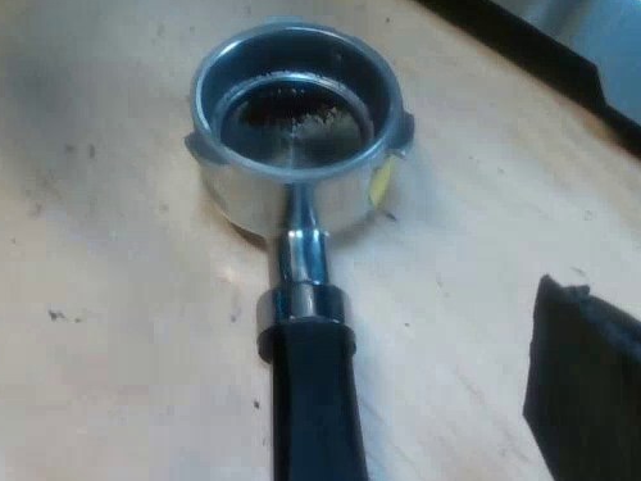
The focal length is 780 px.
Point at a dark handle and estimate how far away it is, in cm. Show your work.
Position in the image: (317, 430)
Edges: (273, 409), (355, 401)
Size in the image = √((355 - 273)² + (409 - 401)²) = 82 px
True size ≈ 2.0 cm
Distance from the camera = focal length · true size / size in the image = 780 · 2.0 / 82 = 19.0 cm
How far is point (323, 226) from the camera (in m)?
0.221
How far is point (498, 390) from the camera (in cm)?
21.7
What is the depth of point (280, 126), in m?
0.241
